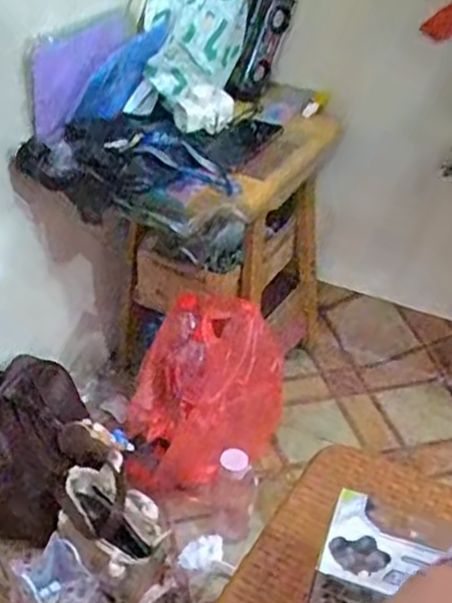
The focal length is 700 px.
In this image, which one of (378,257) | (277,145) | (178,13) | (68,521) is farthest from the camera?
(378,257)

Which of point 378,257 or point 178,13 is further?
point 378,257

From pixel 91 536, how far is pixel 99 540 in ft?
0.043

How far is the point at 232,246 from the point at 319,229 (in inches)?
8.98

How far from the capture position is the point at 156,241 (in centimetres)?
117.7

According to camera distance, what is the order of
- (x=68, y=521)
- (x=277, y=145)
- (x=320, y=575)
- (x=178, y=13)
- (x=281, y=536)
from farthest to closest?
(x=277, y=145)
(x=178, y=13)
(x=68, y=521)
(x=281, y=536)
(x=320, y=575)

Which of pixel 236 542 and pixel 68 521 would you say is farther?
pixel 236 542

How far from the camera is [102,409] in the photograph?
1.446m

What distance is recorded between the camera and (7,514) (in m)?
1.101

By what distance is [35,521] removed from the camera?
1.120 m

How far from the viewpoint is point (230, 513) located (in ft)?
3.852

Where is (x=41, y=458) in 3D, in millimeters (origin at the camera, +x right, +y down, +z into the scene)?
(-308, 262, 1135)

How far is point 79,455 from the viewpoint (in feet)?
3.666

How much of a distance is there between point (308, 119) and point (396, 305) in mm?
428

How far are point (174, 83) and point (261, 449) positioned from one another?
63.3 cm

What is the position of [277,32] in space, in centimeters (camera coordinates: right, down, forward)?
(8.2, -44.6, 123.7)

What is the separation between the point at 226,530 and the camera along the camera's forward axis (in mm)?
1178

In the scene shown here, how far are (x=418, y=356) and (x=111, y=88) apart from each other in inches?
33.22

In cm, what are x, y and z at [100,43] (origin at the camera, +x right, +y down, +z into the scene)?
(-20.4, -41.2, 116.0)

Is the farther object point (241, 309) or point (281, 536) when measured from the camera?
point (241, 309)

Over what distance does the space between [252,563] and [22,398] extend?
643mm

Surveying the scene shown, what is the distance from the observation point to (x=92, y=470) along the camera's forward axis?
1.083 m

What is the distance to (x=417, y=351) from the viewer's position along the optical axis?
1.524 meters
